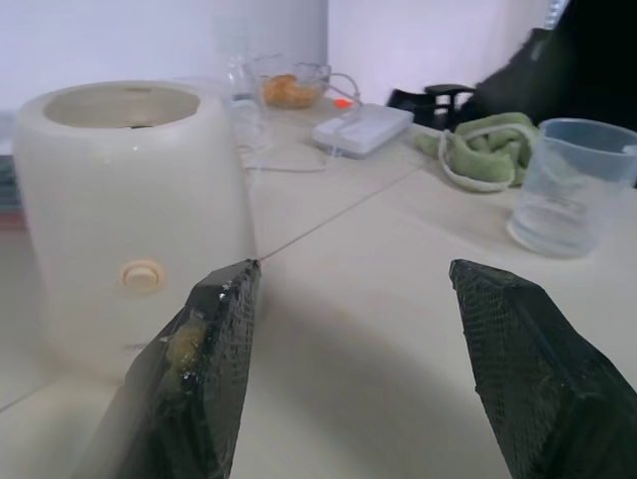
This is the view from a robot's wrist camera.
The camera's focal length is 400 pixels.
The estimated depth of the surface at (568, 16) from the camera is 79.5 cm.
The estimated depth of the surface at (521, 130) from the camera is 49.6 cm.
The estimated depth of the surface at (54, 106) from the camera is 20.9 cm.
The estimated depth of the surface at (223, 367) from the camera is 6.8 cm.
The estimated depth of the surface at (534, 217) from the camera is 38.9 cm.
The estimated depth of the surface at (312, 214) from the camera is 42.5 cm.
